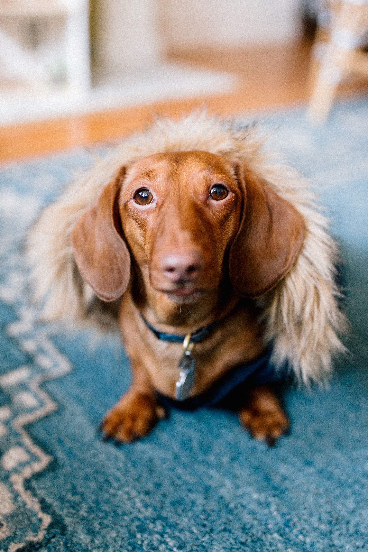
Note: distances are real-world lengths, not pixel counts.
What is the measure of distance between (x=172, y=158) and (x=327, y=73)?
9.27 feet

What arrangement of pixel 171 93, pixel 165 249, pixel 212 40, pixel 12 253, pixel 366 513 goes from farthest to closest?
pixel 212 40 > pixel 171 93 > pixel 12 253 > pixel 366 513 > pixel 165 249

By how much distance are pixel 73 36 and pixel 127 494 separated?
3464 millimetres

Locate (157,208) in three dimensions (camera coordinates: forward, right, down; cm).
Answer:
(90, -5, -13)

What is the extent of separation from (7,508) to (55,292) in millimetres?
489

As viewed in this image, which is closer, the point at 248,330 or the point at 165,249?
the point at 165,249

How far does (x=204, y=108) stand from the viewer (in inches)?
42.5

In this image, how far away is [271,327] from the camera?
3.45 ft

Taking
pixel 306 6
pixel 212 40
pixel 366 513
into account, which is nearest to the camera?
pixel 366 513

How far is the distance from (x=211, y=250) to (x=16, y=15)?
11.6 ft

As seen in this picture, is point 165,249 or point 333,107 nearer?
point 165,249

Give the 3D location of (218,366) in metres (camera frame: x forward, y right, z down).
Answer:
(1.05, 0.08, 0.21)

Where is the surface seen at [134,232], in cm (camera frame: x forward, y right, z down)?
(95, -10, -9)

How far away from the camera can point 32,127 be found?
3.09 meters

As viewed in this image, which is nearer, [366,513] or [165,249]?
[165,249]

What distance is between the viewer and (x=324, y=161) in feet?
8.65

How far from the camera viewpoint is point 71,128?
3119 millimetres

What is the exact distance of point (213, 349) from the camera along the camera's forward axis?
104 centimetres

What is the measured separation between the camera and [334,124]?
3.28m

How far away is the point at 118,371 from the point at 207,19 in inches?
258

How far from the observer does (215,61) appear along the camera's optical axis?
5480 mm

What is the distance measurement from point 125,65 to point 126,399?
4.60 meters

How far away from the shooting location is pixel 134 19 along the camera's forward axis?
4762 mm
